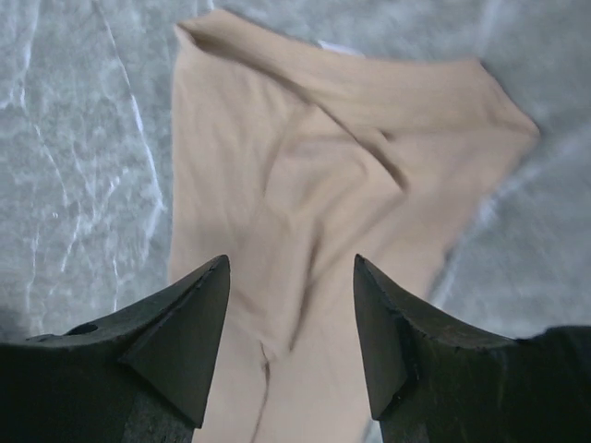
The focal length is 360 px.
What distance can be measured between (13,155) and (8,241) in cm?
11.2

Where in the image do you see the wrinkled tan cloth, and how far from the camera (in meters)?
[314,166], 0.267 meters

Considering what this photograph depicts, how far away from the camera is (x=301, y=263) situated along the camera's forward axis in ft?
0.960

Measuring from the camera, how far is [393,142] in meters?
0.243

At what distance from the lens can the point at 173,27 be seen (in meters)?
0.276

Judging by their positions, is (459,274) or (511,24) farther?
(459,274)

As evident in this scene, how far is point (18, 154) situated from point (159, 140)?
7.50 inches

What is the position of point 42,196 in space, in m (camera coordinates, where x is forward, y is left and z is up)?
(0.383, 0.277, 0.025)

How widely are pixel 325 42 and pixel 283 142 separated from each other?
0.074m

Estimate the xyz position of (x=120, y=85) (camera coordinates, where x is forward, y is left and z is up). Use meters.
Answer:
(0.309, 0.157, 0.115)

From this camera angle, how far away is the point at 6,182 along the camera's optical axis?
0.398 metres

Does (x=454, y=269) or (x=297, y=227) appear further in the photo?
(x=297, y=227)

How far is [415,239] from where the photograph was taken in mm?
256

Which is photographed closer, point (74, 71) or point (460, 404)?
point (460, 404)

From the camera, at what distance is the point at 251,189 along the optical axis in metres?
0.291

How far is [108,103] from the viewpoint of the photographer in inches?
12.56

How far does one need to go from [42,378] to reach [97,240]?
0.366 metres

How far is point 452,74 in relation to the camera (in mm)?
221
